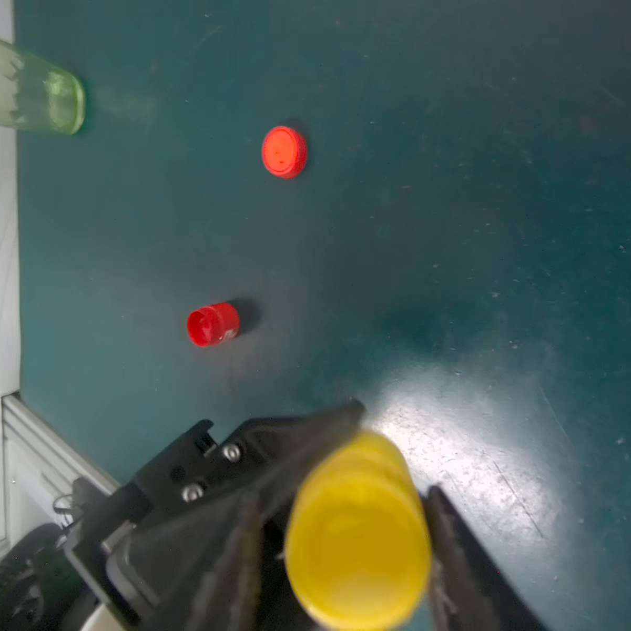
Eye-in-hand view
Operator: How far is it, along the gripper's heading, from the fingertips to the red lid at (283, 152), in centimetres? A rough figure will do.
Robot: 22cm
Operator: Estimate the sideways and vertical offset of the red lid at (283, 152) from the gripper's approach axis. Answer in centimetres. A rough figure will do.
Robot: left: 4cm, up: 7cm
